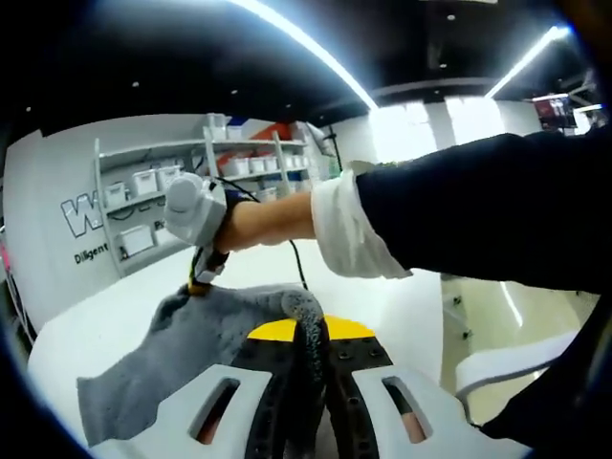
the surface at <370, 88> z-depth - 384 cm
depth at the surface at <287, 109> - 397 cm
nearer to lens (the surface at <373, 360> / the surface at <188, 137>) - the surface at <373, 360>
